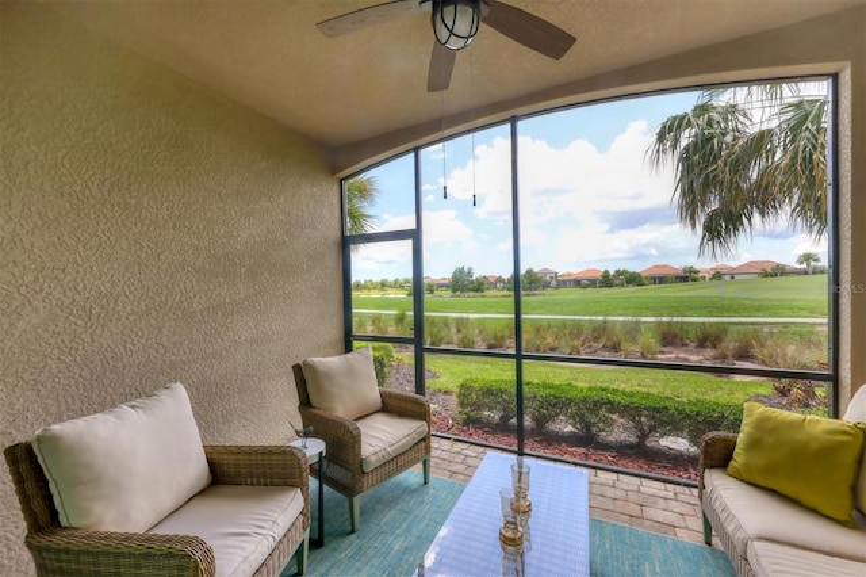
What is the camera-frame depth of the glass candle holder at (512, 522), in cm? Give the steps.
Edges: (511, 489), (511, 548)
Real span across the view ≈ 24.2 cm
Span in the image = 548 - 489 = 59 px
Focal length ≈ 360 px
Distance from the camera = focal length · real span / span in the image = 360 · 24.2 / 59 = 147.7 cm
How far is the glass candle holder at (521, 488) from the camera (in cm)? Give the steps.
Edges: (520, 457), (522, 514)
Real span across the view ≈ 27.1 cm
Span in the image = √((522 - 520)² + (514 - 457)²) = 57 px
Distance from the camera = focal length · real span / span in the image = 360 · 27.1 / 57 = 171.2 cm
